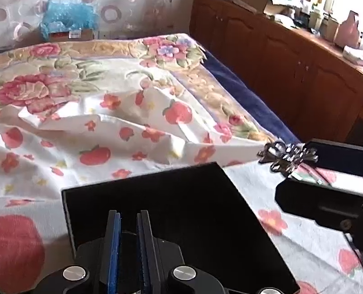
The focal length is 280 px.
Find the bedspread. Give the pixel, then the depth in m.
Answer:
[3, 239], 0.184 m

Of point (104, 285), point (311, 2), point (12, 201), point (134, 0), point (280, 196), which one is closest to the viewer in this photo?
point (104, 285)

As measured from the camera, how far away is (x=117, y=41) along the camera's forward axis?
1201 mm

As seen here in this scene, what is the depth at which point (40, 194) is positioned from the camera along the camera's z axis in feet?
1.455

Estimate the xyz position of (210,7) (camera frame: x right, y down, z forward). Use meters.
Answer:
(0.247, -1.013, 1.849)

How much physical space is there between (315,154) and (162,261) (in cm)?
12.7

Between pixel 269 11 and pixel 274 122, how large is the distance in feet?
2.936

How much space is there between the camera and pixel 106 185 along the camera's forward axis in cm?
18.7

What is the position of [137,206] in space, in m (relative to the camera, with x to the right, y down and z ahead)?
(-0.033, 0.046, 0.206)

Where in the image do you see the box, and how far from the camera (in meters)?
(142, 178), 0.197 meters

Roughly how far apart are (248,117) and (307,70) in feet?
2.090

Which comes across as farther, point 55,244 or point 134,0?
point 134,0

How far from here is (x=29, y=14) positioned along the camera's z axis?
57.83 inches

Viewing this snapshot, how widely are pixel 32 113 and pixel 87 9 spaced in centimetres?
125.0

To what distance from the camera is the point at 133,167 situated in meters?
0.611

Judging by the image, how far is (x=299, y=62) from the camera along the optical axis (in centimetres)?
134.9

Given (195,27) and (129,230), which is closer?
(129,230)

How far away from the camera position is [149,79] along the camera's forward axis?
1.026m

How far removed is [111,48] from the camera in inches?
45.23
